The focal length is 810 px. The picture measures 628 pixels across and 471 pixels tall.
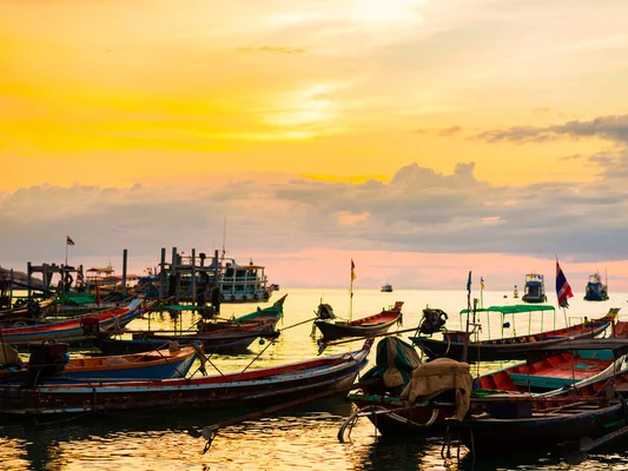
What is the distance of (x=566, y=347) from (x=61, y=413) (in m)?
14.9

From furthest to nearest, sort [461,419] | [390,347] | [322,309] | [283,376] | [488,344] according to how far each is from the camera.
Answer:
[322,309], [488,344], [283,376], [390,347], [461,419]

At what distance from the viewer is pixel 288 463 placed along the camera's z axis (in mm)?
19788

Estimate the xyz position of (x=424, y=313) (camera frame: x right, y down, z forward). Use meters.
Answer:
(6.60, 4.67, 47.91)

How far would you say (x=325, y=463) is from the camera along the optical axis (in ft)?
65.1

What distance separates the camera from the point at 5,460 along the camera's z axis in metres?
19.7

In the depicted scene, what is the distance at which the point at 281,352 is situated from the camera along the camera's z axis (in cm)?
4977

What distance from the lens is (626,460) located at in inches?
805

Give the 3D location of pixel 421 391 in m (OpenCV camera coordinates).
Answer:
(2.52, 3.67, 18.90)

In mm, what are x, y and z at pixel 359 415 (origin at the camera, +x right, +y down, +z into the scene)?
(1125, 4399, 19693)

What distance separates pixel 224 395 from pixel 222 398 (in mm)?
131

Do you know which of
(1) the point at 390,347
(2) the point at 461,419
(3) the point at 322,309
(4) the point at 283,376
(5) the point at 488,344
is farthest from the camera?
(3) the point at 322,309

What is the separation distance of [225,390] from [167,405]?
1898 mm

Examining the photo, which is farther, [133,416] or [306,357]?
[306,357]

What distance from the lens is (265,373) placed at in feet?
91.1

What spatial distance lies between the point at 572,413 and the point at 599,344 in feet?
15.9

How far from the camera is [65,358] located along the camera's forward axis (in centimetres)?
2437

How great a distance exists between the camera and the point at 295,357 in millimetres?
46543

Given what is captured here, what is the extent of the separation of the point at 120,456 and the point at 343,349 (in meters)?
34.8

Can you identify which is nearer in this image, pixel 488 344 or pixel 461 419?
pixel 461 419

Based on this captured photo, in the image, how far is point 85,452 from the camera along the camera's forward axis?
20.5 metres

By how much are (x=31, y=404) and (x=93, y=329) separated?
639 inches
